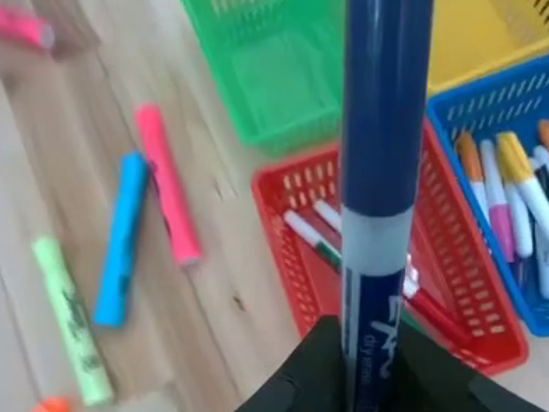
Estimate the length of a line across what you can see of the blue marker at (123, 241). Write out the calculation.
Actual size ≈ 11.9 cm
Opposite edges: (107, 326), (140, 154)
Size in the image = sqrt((140 - 107)^2 + (326 - 154)^2) = 175 px
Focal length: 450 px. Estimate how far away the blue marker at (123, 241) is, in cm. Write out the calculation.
Distance from the camera = focal length * actual size / size in the image = 450 * 11.9 / 175 = 30.6 cm
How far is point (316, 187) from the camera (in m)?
0.30
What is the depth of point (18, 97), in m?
0.34
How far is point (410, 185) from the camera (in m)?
0.06
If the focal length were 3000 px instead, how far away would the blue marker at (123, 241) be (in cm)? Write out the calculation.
Distance from the camera = focal length * actual size / size in the image = 3000 * 11.9 / 175 = 204.0 cm
